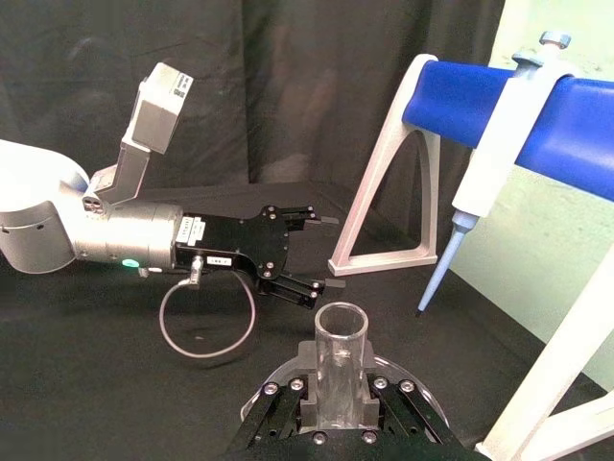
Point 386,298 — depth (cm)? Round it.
48
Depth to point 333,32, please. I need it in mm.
695
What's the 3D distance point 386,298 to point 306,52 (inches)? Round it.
19
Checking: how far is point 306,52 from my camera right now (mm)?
700
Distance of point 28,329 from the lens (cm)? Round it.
37
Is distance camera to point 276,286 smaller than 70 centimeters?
Yes.
